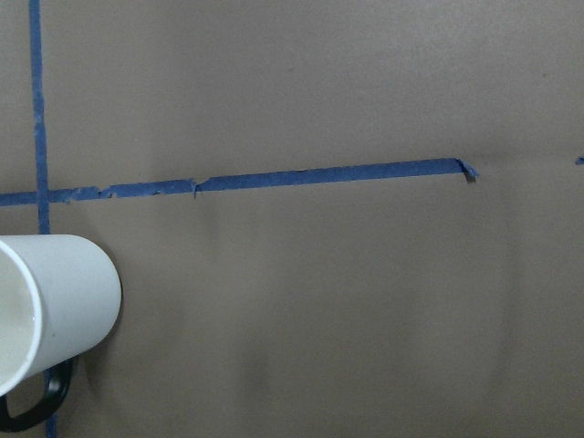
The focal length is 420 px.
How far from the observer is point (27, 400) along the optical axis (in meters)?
0.328

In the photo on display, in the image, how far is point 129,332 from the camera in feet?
1.030

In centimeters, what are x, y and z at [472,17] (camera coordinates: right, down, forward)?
(11.5, -12.9, 27.1)

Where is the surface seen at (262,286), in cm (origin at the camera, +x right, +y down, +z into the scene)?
(-2.2, 4.9, 29.5)

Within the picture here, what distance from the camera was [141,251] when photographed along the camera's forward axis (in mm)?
313

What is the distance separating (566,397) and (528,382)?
0.023m

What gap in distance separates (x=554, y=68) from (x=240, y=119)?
205 millimetres

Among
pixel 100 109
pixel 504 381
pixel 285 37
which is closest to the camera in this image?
pixel 504 381

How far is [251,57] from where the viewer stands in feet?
0.979

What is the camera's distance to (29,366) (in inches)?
9.00

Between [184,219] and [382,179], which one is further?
[184,219]

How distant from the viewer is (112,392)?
1.037 ft

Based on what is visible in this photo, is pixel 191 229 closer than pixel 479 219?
No

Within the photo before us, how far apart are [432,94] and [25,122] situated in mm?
308

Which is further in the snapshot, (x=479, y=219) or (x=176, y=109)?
(x=176, y=109)

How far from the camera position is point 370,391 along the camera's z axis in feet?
0.922

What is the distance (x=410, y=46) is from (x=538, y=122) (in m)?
0.094

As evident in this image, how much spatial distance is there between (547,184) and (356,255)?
12.6cm

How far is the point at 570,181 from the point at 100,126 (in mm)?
326

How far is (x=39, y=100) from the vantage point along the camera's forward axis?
0.330 meters

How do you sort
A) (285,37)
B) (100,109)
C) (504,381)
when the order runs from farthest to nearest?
(100,109) > (285,37) > (504,381)

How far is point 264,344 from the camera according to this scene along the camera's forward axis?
29.5cm

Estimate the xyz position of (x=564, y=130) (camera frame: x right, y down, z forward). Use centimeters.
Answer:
(16.8, -5.4, 26.0)
